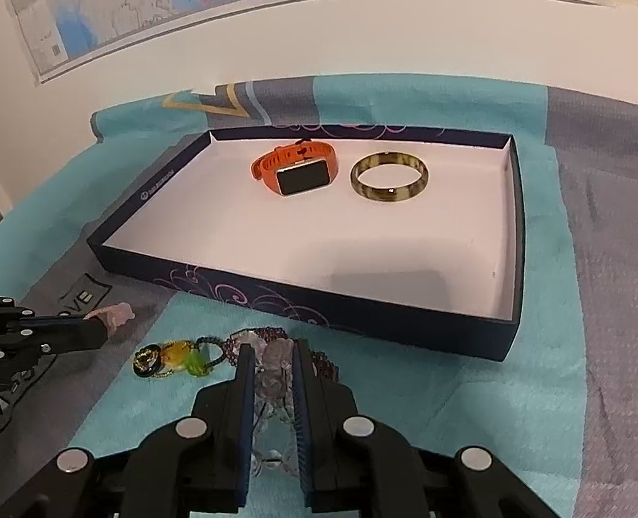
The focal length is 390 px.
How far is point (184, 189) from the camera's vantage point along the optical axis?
347 mm

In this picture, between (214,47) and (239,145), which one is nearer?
(239,145)

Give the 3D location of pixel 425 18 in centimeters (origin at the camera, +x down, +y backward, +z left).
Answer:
(-23.9, -32.0, -11.4)

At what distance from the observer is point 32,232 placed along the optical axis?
1.191 ft

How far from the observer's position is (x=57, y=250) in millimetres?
322

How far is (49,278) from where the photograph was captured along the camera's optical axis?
0.290 meters

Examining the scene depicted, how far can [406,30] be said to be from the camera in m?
0.336

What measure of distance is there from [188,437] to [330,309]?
4.94 inches

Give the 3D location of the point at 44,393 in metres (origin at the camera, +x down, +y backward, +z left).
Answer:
(0.092, -0.196, 0.180)

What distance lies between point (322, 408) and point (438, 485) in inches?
1.36

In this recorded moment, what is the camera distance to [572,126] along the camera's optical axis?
0.306 meters

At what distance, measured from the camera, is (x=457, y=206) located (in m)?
0.263

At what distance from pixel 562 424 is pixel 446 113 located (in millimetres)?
314

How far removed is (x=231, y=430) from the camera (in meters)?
0.079

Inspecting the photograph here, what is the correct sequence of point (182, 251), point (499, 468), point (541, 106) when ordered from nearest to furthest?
point (499, 468) < point (182, 251) < point (541, 106)

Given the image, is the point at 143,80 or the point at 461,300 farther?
the point at 143,80

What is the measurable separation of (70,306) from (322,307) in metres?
0.206

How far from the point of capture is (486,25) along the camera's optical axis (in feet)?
0.978

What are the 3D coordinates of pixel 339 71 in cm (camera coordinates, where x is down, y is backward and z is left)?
(-21.1, -39.7, -2.8)

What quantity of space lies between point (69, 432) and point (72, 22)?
0.642 meters

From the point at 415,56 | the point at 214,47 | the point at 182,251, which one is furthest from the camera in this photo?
the point at 214,47

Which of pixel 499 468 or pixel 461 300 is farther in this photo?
pixel 461 300

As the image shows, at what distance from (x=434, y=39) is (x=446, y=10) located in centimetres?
3.5
